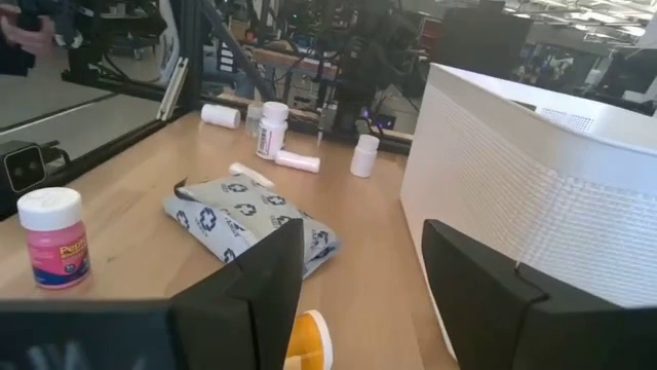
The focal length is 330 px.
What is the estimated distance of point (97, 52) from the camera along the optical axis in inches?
28.65

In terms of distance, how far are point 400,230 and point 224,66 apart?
52.8 cm

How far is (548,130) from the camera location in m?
0.204

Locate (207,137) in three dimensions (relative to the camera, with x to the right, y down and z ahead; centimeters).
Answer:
(-22.4, -9.0, 63.0)

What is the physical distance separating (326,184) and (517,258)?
359 millimetres

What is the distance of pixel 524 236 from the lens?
220 millimetres

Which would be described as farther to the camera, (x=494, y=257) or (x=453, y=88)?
(x=453, y=88)

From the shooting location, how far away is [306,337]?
242mm

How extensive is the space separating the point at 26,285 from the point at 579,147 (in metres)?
0.410

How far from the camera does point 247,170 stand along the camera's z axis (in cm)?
48.9

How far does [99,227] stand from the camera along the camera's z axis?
35.1 centimetres

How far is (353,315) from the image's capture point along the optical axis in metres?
0.321

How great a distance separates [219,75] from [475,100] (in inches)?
23.22

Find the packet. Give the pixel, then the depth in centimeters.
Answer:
(246, 222), 33.6 centimeters

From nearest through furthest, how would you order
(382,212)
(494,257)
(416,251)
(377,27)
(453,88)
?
1. (494,257)
2. (453,88)
3. (416,251)
4. (382,212)
5. (377,27)

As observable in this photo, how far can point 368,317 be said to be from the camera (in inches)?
12.68

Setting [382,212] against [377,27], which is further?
[377,27]

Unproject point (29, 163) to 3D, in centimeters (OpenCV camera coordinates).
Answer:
(-32.5, -2.3, 36.1)
